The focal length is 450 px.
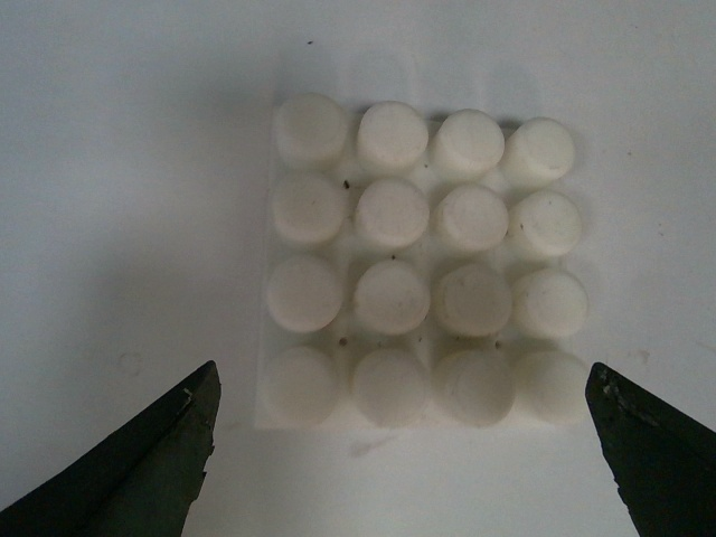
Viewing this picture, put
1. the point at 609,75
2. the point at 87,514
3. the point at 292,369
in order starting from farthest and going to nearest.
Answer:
the point at 609,75 > the point at 292,369 > the point at 87,514

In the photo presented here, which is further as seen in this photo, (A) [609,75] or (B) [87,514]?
(A) [609,75]

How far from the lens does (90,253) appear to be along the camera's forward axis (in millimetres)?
164

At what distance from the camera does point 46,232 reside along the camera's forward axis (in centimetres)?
16.3

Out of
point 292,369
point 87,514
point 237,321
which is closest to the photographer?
point 87,514

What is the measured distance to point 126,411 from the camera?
15.4 cm

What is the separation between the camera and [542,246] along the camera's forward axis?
17.0 centimetres

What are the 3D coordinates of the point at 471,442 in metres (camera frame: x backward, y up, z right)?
(-0.169, -0.064, 0.043)

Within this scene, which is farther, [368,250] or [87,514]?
[368,250]

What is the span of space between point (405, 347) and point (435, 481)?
0.171ft

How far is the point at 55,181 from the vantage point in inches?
6.61

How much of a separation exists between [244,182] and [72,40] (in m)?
0.09

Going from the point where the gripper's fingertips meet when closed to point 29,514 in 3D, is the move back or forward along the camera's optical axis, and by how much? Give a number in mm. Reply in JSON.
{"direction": "back", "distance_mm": 42}

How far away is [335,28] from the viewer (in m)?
0.20

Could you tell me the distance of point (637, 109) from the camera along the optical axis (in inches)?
8.59

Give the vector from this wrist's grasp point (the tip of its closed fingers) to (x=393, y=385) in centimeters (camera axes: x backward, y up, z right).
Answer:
(-4.5, -1.4, 0.3)

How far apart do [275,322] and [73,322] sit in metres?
0.07

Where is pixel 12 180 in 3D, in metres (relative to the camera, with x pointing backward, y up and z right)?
(-0.166, 0.035, -0.130)

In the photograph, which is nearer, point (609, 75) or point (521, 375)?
point (521, 375)

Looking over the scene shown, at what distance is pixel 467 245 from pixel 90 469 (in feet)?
0.43

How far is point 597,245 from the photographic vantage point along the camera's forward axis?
0.20 m

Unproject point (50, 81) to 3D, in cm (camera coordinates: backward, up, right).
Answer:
(-17.7, 7.7, -12.3)

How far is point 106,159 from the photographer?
173 mm

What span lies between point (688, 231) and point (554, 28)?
0.390 feet

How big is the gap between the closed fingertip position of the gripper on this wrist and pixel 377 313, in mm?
51

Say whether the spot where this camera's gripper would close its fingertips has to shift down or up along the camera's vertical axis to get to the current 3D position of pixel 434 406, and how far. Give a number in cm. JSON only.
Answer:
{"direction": "down", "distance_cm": 2.4}

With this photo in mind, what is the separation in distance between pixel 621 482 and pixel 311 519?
0.346 feet
